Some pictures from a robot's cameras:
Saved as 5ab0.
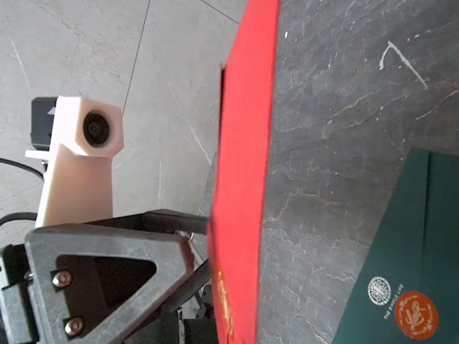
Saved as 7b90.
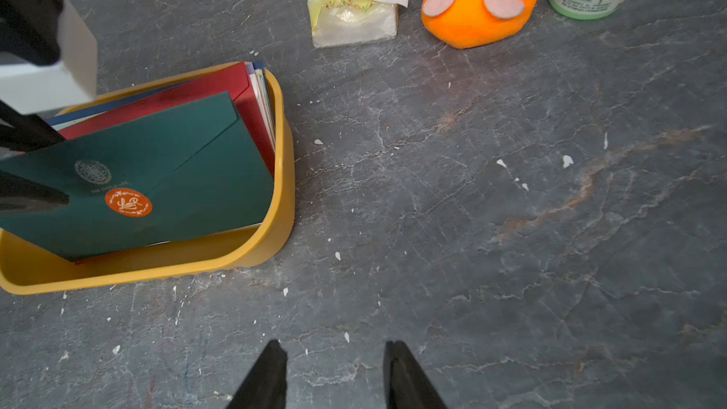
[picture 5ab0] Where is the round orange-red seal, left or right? right
